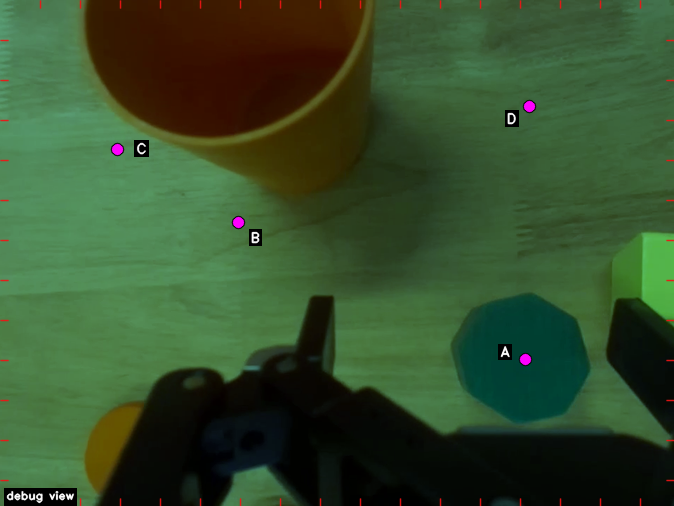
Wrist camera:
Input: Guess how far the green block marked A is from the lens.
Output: 145 mm
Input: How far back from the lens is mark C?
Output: 228 mm
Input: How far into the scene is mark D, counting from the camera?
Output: 200 mm
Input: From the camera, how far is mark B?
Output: 213 mm
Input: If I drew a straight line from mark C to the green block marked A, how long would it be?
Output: 185 mm
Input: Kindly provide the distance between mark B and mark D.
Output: 126 mm
